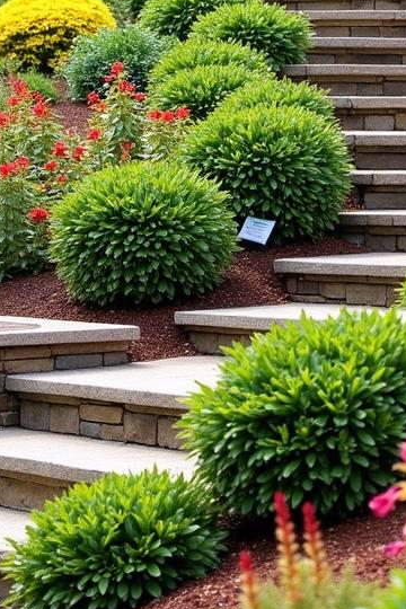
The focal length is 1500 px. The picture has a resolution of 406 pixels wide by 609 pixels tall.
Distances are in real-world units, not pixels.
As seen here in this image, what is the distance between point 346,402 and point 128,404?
1.69 m

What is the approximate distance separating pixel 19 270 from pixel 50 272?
6.1 inches

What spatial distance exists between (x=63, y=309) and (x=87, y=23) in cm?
421

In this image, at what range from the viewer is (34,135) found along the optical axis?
8.19 meters

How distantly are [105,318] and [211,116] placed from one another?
1.32m

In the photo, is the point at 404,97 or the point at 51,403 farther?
the point at 404,97

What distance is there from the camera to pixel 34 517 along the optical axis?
171 inches

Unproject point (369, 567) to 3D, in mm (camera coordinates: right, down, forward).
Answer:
(415, 656, 3748)

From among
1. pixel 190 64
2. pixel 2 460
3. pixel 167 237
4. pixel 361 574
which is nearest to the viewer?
pixel 361 574

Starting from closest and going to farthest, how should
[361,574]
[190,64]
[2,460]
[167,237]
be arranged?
1. [361,574]
2. [2,460]
3. [167,237]
4. [190,64]

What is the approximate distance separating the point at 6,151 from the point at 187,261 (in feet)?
5.05

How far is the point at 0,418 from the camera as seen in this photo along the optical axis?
249 inches

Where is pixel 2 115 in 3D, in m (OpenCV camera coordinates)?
(-1.06, -1.01, 8.04)

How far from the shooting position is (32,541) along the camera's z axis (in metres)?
4.34

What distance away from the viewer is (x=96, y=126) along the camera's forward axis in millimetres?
8114

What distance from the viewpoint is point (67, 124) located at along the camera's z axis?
930cm

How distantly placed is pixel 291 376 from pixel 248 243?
326 centimetres

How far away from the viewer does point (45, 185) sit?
796 cm

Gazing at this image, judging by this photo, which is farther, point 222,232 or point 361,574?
point 222,232

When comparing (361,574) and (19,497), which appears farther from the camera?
(19,497)

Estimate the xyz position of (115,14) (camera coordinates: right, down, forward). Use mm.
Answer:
(-650, -2163, 11187)

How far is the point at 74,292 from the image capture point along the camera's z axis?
6966 mm

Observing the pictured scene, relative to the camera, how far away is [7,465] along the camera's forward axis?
5613mm
